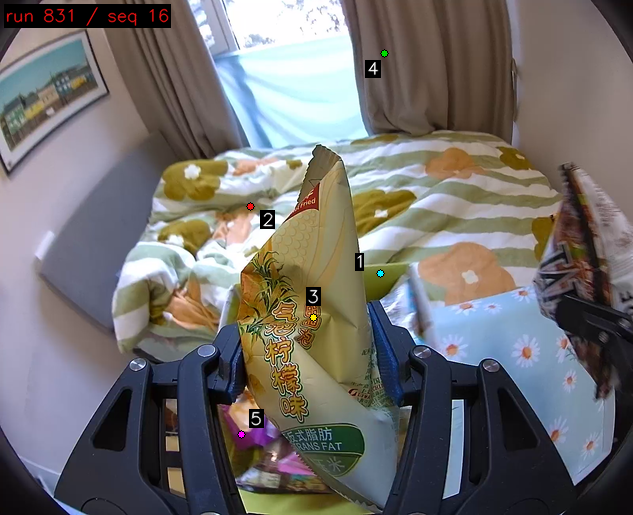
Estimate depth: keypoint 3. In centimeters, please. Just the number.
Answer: 7.8
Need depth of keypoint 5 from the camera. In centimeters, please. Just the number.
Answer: 21.2
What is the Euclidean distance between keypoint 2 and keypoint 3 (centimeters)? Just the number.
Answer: 99.7
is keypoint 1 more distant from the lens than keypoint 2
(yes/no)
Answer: no
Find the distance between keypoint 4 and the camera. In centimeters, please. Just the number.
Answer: 84.5
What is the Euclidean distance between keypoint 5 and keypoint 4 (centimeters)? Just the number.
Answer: 134.0
